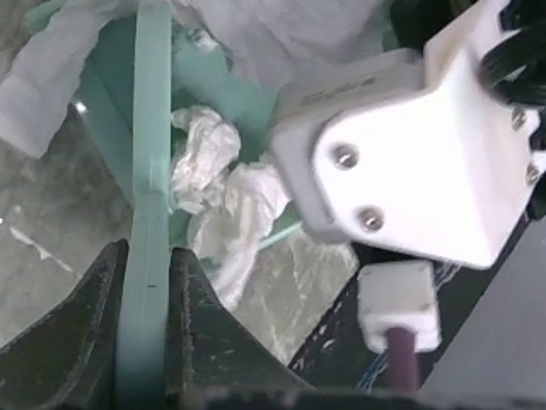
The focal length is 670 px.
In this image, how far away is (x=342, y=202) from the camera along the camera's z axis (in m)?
0.172

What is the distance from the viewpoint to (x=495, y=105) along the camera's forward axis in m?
0.181

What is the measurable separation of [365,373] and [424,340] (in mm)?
275

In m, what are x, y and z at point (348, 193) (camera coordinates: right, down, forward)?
(0.018, -0.003, 0.170)

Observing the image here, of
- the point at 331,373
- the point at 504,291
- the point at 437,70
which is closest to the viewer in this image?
the point at 437,70

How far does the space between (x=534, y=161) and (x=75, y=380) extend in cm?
16.9

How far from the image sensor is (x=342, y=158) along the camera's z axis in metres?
0.167

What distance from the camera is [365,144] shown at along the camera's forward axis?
162 mm

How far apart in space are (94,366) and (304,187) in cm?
10.5

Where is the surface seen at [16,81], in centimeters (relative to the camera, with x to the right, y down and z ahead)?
(-9.7, -4.7, 24.1)

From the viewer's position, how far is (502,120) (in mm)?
184

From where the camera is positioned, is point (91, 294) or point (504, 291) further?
point (504, 291)

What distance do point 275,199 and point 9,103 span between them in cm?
11.8

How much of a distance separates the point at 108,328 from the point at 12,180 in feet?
0.617

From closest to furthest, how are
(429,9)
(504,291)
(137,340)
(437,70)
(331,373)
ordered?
(137,340)
(437,70)
(429,9)
(331,373)
(504,291)

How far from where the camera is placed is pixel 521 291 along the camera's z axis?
52.6 cm

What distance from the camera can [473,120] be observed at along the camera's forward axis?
16.7 centimetres

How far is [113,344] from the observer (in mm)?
89

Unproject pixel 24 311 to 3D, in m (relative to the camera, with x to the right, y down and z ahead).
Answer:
(-0.107, 0.046, 0.279)

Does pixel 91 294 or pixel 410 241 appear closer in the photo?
pixel 91 294

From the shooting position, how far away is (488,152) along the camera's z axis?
0.574 ft

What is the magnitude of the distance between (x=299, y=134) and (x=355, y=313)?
265 mm

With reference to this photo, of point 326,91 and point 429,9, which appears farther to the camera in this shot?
point 429,9
